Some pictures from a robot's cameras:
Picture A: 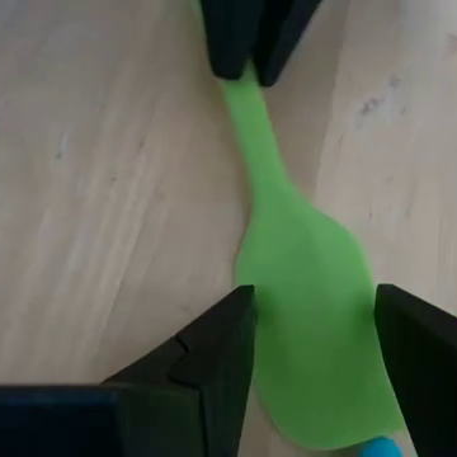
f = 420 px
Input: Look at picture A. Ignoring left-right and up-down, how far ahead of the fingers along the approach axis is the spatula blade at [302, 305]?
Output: About 0.5 cm
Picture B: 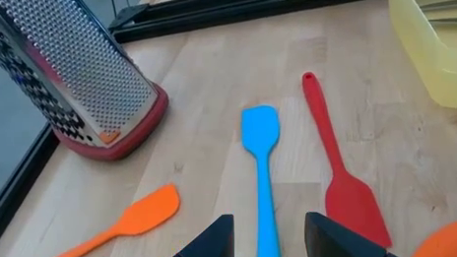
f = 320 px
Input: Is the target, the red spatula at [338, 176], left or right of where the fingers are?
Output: Right
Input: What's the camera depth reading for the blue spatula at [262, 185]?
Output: About 28.9 cm
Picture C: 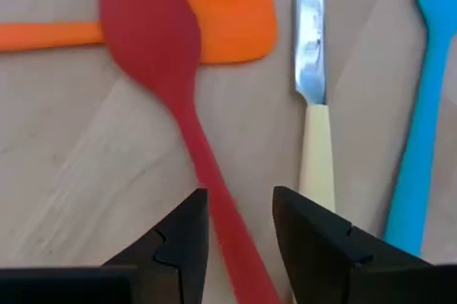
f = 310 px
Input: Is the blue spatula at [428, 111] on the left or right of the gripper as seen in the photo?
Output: Right
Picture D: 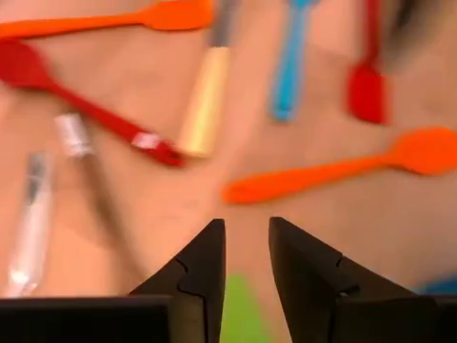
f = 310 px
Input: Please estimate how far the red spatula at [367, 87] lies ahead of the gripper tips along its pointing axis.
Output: About 18.8 cm
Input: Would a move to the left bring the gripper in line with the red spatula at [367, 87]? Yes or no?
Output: No
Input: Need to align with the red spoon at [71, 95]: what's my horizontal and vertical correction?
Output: Left by 12.9 cm and up by 3.0 cm
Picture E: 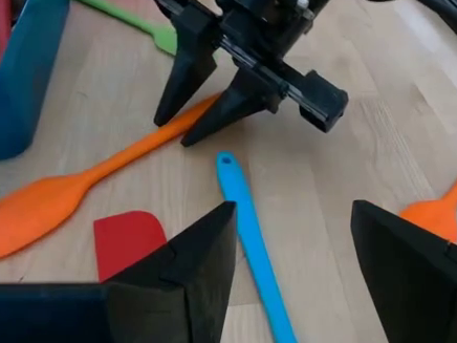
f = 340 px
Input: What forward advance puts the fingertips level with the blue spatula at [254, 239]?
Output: About 7.9 cm
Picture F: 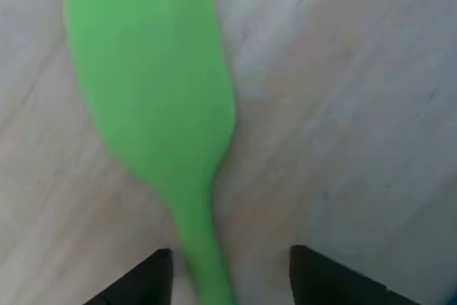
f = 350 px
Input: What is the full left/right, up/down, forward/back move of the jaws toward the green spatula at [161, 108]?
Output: Left by 1.9 cm, up by 4.6 cm and forward by 0.1 cm
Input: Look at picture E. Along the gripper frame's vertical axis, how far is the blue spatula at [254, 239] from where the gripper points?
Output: Down by 6.2 cm
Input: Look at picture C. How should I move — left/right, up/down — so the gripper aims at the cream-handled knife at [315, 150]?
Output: Right by 3.9 cm and up by 0.2 cm
